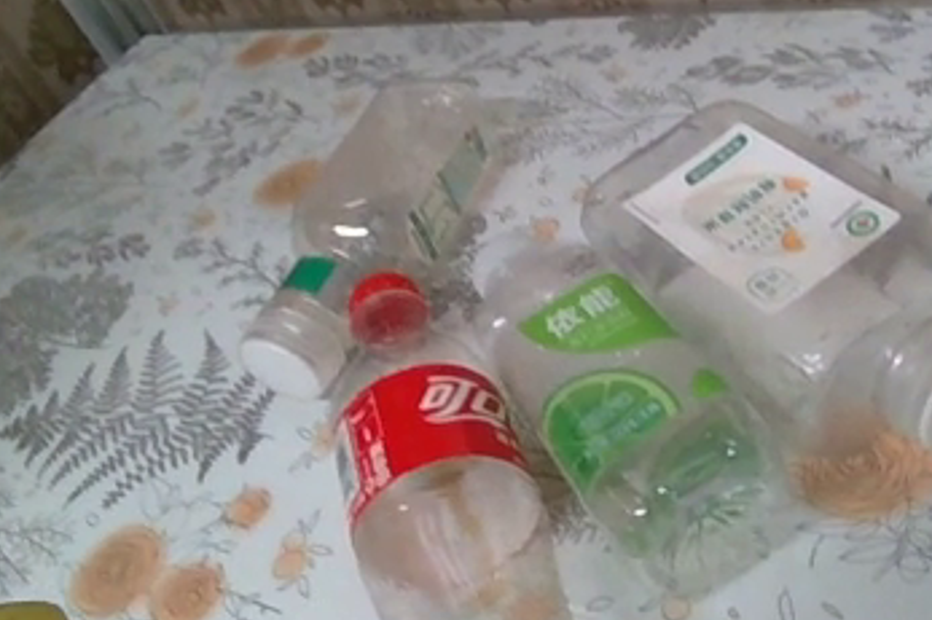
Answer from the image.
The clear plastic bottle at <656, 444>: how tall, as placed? 57 millimetres
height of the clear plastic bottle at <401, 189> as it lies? 56 millimetres
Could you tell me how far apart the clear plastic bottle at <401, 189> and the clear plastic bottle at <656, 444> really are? 200 millimetres
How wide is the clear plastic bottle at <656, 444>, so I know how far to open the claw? 56 millimetres
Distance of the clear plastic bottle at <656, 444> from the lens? 310 millimetres
